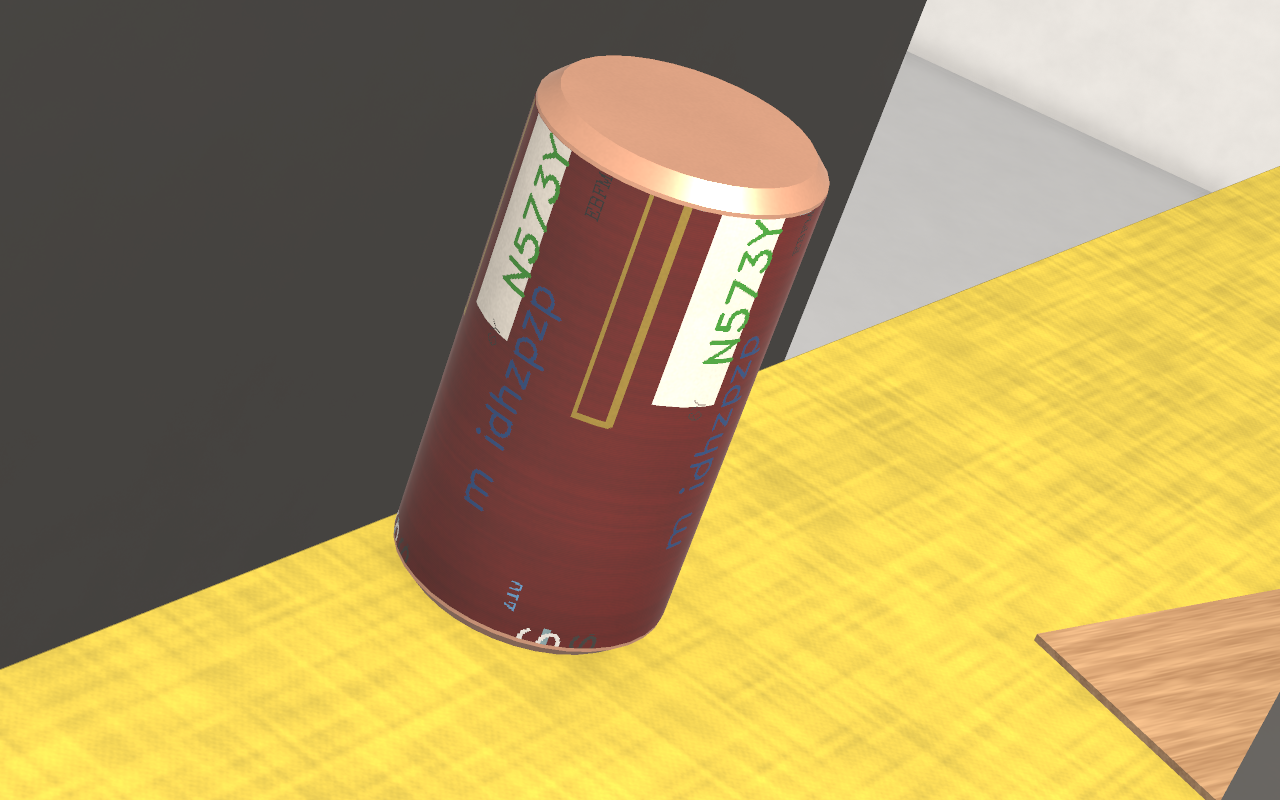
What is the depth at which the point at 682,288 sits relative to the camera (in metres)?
0.582

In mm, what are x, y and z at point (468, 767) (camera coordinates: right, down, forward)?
(-36, 77, 586)

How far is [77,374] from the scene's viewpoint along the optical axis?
0.923 m

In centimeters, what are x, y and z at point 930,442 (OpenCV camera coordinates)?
(8.1, 1.2, 78.0)

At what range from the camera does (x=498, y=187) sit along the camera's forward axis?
107.3 centimetres

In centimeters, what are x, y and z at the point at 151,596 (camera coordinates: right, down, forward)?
(-18.0, 7.2, 103.3)

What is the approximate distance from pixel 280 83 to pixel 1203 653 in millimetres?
374

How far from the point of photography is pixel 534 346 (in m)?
0.595

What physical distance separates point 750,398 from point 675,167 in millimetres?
201

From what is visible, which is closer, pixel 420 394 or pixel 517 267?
pixel 517 267

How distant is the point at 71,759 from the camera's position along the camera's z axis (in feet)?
1.797

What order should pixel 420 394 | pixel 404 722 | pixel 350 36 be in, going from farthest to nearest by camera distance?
pixel 420 394 → pixel 350 36 → pixel 404 722

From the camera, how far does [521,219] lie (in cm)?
59.3

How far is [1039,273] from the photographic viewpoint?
0.906 m

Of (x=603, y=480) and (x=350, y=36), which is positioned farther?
(x=350, y=36)

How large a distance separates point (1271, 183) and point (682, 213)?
529 mm

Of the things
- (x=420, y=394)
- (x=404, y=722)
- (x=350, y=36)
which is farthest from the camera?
(x=420, y=394)

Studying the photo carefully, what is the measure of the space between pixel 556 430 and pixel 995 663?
0.150 metres

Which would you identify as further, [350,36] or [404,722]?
[350,36]

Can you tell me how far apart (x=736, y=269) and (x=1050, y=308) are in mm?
321

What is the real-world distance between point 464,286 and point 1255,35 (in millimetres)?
2648

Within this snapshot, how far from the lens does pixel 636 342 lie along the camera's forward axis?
23.12 inches

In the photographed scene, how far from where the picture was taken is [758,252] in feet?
1.915
